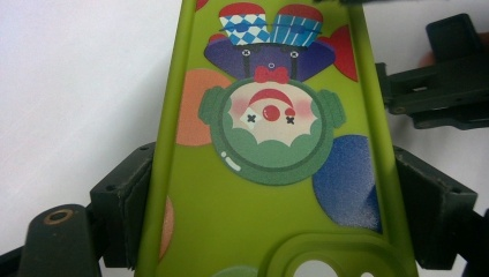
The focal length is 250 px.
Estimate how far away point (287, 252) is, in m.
0.062
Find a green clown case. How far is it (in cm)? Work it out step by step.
Location: (276, 197)
Edges: (158, 138), (389, 138)
Size in the image = 389 - 158 = 231 px
Actual size ≈ 6.9 cm
Distance = focal length · actual size / size in the image = 250 · 6.9 / 231 = 7.5 cm
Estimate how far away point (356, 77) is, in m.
0.082
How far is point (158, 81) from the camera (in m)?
0.174
